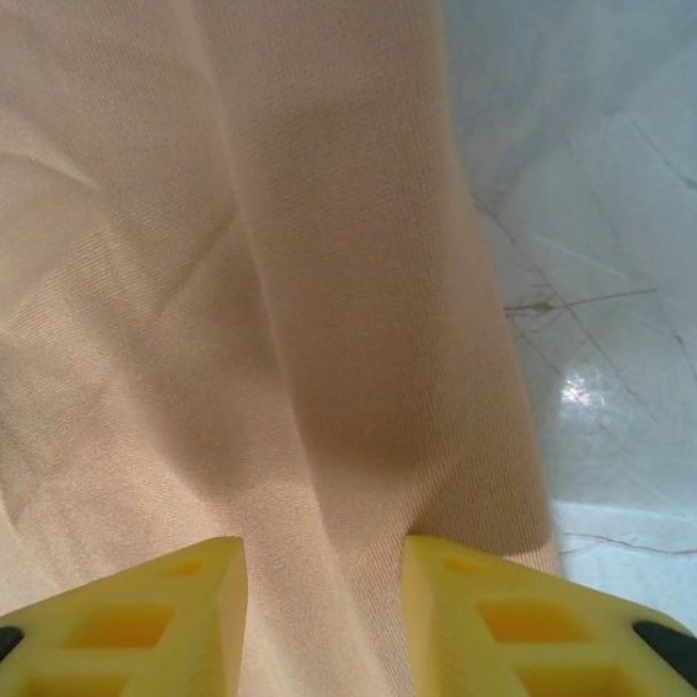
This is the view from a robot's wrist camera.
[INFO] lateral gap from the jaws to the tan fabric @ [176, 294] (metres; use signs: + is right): -0.02
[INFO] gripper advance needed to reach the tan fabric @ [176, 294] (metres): 0.02
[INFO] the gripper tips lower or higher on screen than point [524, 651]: higher
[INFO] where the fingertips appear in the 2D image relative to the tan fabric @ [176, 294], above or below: below
